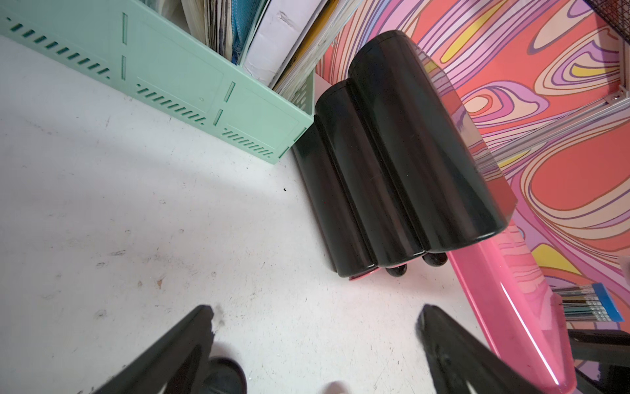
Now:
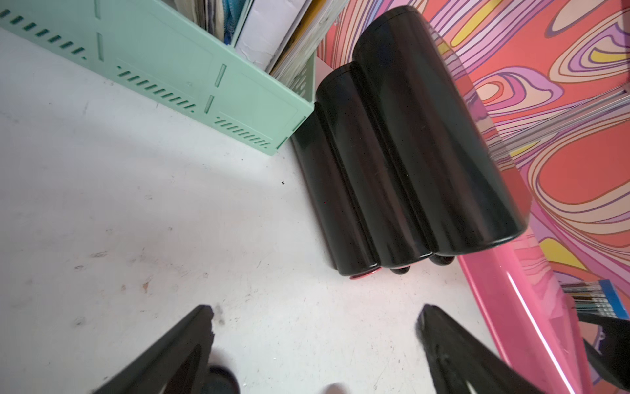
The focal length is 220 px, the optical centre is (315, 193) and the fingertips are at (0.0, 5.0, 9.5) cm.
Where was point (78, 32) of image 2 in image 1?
[105, 55]
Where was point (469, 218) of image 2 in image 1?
[456, 218]
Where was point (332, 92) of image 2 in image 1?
[330, 105]
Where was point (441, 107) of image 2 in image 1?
[428, 119]
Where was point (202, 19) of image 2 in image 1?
[214, 43]
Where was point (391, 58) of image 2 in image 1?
[383, 76]
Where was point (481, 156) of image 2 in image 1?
[465, 161]
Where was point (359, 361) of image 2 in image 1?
[359, 361]
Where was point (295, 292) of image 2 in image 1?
[297, 292]
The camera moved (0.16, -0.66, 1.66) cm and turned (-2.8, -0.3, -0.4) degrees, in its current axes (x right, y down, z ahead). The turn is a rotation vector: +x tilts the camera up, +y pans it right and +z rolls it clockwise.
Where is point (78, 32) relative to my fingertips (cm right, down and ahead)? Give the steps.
Match in image 1: (105, 55)
Lens distortion: small
With the camera's turn undone = (105, 55) rotated by (2.8, 0.3, 0.4) degrees = (101, 39)
Disparity in x = 101 - 78 = 23 px
Pixels from centre = 101 - 315 = -214 px
Depth = (focal length × move right - pixels from centre × move ahead) / disparity = (220 × 0.16 - (-214) × 1.66) / 23 = (35.2 - (-355.24)) / 23 = 390.44 / 23 = 17.0 cm
Right of the camera ≈ -18.4 cm
Down from the camera ≈ -11.7 cm
Offset = (right, down, depth) - fingertips = (-18.4, -11.7, 17.0) - (0.0, 5.0, 9.5) = (-18.4, -16.7, 7.5) cm
Between the fingers? no
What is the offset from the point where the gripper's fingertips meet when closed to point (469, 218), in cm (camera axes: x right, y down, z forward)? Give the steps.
Match in image 1: (456, 218)
Lens distortion: small
With the camera's turn undone = (456, 218) rotated by (2.8, 0.3, 0.4) degrees = (457, 208)
Disparity in x = 457 - 469 = -12 px
Pixels from centre = 457 - 315 = 142 px
Depth = (focal length × move right - pixels from centre × move ahead) / disparity = (220 × 0.16 - 142 × 1.66) / (-12) = (35.2 - 235.72) / (-12) = -200.52 / (-12) = 16.7 cm
Right of the camera = (x - centre x) × depth / focal length = (469 - 315) × 16.7 / 220 = 11.7 cm
Down from the camera = (y - centre y) × depth / focal length = (218 - 193) × 16.7 / 220 = 1.9 cm
Offset = (right, down, depth) - fingertips = (11.7, 1.9, 16.7) - (0.0, 5.0, 9.5) = (11.7, -3.1, 7.2) cm
Between the fingers? no
